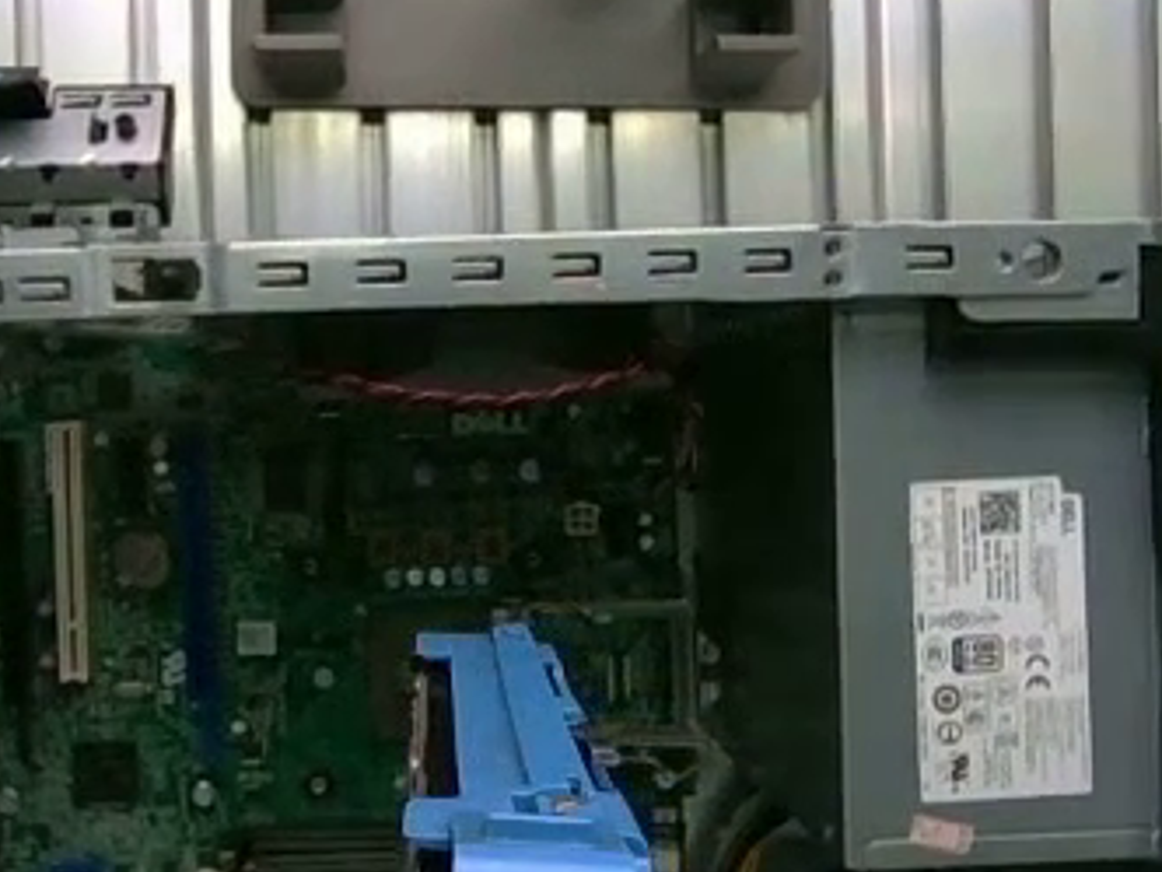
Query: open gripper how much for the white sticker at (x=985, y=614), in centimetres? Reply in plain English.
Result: For the white sticker at (x=985, y=614), the width is 4.2 centimetres.
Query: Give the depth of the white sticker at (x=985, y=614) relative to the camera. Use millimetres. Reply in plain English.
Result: The z-distance from the camera to the white sticker at (x=985, y=614) is 332 millimetres.
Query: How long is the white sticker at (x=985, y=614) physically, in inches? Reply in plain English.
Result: Measured end to end, the white sticker at (x=985, y=614) is approximately 3.1 inches.
